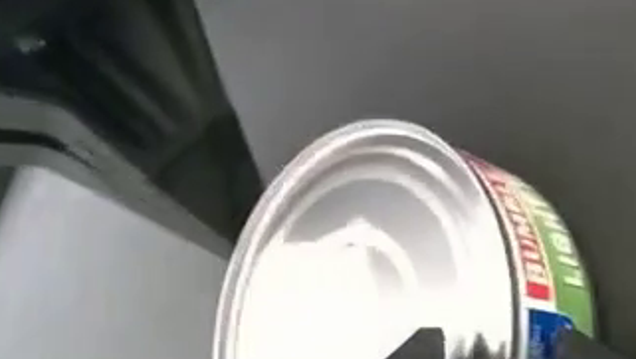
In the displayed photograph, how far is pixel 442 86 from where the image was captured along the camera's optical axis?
0.537 ft

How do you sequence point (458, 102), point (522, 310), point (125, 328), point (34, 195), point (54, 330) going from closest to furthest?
point (522, 310)
point (458, 102)
point (125, 328)
point (54, 330)
point (34, 195)

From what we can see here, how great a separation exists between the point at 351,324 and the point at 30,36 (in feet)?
0.267

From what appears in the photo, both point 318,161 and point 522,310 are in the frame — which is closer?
point 522,310

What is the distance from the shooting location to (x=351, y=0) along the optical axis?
207mm

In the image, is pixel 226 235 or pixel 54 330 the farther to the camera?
pixel 54 330

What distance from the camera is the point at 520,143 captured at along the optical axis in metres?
0.139

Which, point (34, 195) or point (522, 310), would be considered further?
point (34, 195)

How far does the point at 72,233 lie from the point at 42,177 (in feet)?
0.247

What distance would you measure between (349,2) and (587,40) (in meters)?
0.093

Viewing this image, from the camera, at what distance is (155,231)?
0.916 ft

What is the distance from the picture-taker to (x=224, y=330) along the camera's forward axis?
0.152m

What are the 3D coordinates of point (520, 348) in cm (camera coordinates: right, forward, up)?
(3.1, 9.5, -2.6)

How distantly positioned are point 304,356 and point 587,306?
0.058 metres

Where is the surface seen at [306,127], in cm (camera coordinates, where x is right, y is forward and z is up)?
(-0.3, 21.0, 1.6)

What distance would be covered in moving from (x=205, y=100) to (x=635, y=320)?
0.105 m

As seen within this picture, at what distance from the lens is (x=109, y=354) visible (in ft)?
0.947

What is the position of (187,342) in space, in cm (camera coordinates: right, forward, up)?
(-4.6, 23.8, -5.8)

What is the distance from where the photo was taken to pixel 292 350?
135mm

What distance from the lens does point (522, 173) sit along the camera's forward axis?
0.136 metres

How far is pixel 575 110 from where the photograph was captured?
0.423ft

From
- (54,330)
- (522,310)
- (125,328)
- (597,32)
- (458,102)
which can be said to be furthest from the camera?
(54,330)

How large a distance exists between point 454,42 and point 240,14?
0.123 meters
